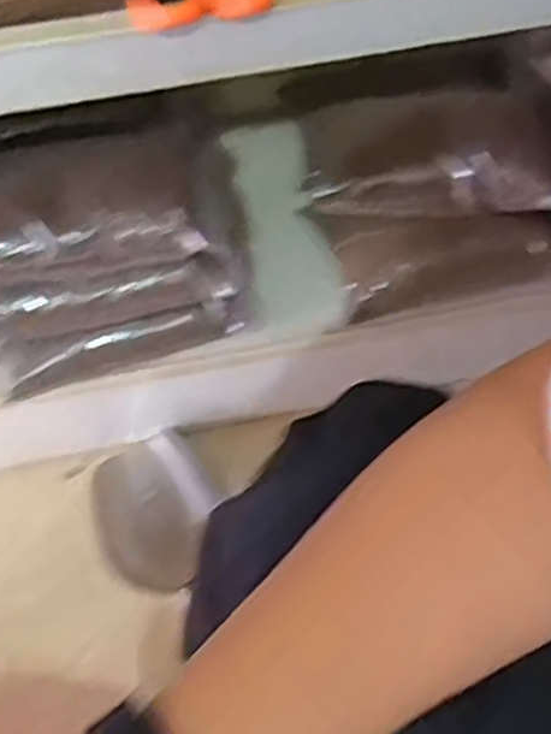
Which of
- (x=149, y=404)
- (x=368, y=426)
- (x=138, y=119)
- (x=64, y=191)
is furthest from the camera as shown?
(x=149, y=404)

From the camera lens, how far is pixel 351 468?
1.207 ft

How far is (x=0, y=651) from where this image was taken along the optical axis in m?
0.85

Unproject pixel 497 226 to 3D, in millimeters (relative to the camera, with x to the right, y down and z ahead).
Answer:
(196, -124, 707)

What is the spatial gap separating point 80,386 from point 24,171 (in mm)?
215

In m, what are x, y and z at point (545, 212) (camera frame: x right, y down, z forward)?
(0.235, -0.135, 0.694)

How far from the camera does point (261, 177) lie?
35.35 inches

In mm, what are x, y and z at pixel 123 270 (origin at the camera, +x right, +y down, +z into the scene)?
(-119, -77, 651)

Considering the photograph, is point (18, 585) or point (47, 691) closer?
point (47, 691)

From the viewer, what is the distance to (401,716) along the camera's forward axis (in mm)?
259

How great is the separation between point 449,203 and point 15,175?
1.185 ft

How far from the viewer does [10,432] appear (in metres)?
0.81

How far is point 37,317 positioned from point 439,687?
514 millimetres

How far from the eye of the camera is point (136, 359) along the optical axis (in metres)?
0.76

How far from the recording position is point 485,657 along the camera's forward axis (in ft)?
0.87

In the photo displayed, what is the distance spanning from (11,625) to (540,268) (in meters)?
0.64

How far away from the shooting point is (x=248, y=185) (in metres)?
0.91

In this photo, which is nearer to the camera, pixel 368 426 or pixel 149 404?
pixel 368 426

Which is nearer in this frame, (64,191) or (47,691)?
(64,191)

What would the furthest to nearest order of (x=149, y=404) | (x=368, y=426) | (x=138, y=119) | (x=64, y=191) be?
1. (x=149, y=404)
2. (x=138, y=119)
3. (x=64, y=191)
4. (x=368, y=426)

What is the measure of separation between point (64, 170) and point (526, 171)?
1.256 ft

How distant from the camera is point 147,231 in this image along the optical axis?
2.039 ft

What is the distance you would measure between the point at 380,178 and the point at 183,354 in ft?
0.79
